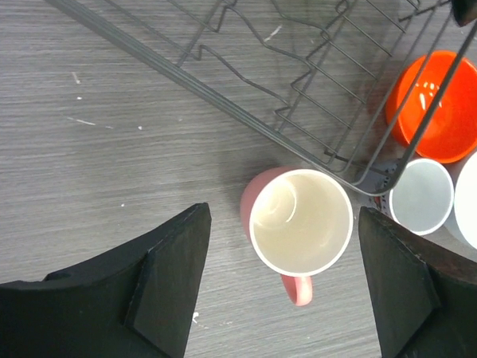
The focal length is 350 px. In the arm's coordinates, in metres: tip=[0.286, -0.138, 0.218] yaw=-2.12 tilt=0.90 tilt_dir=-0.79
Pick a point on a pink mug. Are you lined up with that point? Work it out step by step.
Pink mug: at (295, 204)
Where the gripper would land if it went straight down: (226, 184)
Error right in the picture ≈ 0.070 m
Error up in the picture ≈ -0.022 m
Picture right, in the arm's axes = (cos(yaw), sin(yaw)) = (cos(-2.12), sin(-2.12)) = (-0.522, -0.853)
Picture up, in the arm's axes = (-sin(yaw), cos(yaw)) = (0.853, -0.522)
Move = error right × picture right + error up × picture up = 0.070 × (-0.522, -0.853) + (-0.022) × (0.853, -0.522) = (-0.055, -0.048) m
Goal = tip + move = (0.286, -0.138) + (-0.055, -0.048) = (0.231, -0.186) m
Distance to move = √((-0.055)² + (-0.048)²) = 0.073 m
Lined up (within 0.02 m)? 0.073 ≥ 0.02, so no
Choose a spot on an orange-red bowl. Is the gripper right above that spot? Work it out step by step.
Orange-red bowl: at (456, 128)
Where the gripper would land if it went straight down: (226, 184)
Error right in the picture ≈ 0.241 m
Error up in the picture ≈ 0.060 m
Picture right, in the arm's axes = (cos(yaw), sin(yaw)) = (cos(-2.12), sin(-2.12)) = (-0.522, -0.853)
Picture up, in the arm's axes = (-sin(yaw), cos(yaw)) = (0.853, -0.522)
Move = error right × picture right + error up × picture up = 0.241 × (-0.522, -0.853) + 0.060 × (0.853, -0.522) = (-0.075, -0.237) m
Goal = tip + move = (0.286, -0.138) + (-0.075, -0.237) = (0.211, -0.375) m
Distance to move = √((-0.075)² + (-0.237)²) = 0.249 m
Lined up (within 0.02 m)? 0.249 ≥ 0.02, so no
